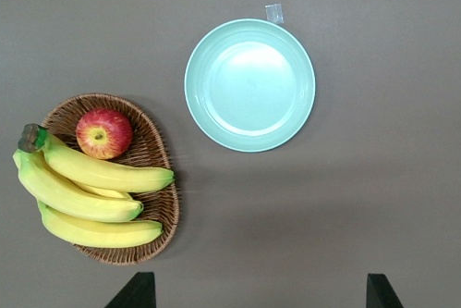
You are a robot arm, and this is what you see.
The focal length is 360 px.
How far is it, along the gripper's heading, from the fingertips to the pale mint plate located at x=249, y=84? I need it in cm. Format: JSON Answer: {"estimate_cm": 40.0}
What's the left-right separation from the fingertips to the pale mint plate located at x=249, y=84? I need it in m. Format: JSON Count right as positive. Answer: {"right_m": -0.044}
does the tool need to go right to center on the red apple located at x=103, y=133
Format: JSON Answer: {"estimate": false}
